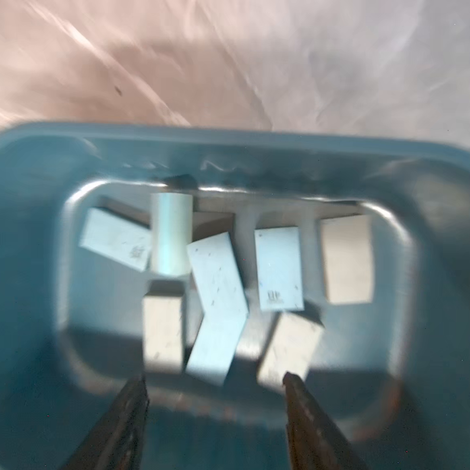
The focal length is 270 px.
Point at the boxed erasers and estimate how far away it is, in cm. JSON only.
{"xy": [279, 268], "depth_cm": 15.5}
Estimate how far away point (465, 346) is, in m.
0.12
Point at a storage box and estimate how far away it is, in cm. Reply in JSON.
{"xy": [4, 272], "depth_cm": 14.9}
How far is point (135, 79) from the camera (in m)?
0.17
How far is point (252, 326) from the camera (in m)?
0.17
